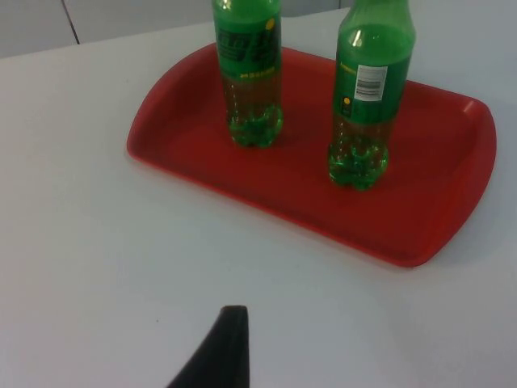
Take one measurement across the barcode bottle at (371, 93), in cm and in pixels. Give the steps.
Real size ≈ 5.6 cm
Edge pixels: (335, 88), (400, 97)
Size in pixels = √((400 - 335)² + (97 - 88)²) = 66 px
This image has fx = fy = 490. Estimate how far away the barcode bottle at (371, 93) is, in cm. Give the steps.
Distance = focal length · real size / size in pixels = 490 · 5.6 / 66 = 41.6 cm
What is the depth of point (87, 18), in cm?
68.0
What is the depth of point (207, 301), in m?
0.44
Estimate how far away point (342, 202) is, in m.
0.50
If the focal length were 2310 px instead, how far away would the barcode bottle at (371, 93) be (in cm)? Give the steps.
Distance = focal length · real size / size in pixels = 2310 · 5.6 / 66 = 196.0 cm
